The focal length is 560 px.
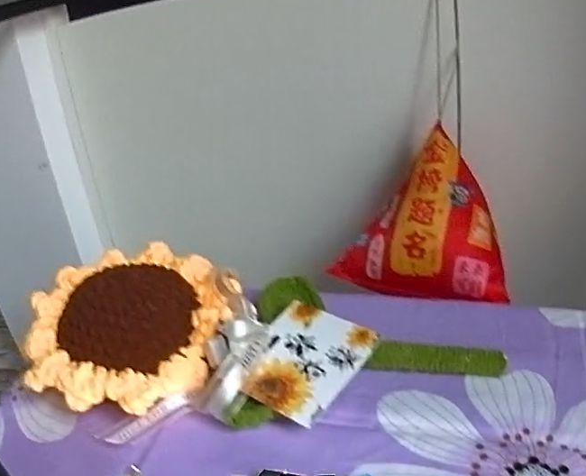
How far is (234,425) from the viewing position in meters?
0.398

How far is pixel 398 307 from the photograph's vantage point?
1.731ft

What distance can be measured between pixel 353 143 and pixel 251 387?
384 millimetres

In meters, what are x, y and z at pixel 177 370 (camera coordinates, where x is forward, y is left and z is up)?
(0.439, 0.095, -0.107)

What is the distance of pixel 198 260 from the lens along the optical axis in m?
0.545

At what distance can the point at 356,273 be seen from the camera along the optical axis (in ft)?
2.084

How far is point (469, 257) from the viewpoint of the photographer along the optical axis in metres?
0.555

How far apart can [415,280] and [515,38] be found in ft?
1.025

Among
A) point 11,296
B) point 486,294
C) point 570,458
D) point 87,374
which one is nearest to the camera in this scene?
point 570,458

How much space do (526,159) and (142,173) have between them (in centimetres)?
52.3

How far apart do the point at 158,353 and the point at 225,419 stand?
0.284ft

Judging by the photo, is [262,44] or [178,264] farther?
[262,44]

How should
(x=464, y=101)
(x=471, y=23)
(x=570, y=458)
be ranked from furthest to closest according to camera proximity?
(x=464, y=101)
(x=471, y=23)
(x=570, y=458)

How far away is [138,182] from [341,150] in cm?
30.2

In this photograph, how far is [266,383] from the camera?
41.8 cm

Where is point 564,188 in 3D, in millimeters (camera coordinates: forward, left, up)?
(652, -345, 75)

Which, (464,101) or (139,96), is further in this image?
(139,96)

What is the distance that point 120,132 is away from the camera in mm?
764

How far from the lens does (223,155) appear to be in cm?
74.8

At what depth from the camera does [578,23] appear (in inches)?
21.90

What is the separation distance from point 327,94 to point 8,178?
48.4cm

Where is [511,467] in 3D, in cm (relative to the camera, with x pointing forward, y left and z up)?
(34.9, -15.8, -15.7)

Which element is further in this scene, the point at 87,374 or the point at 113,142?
the point at 113,142
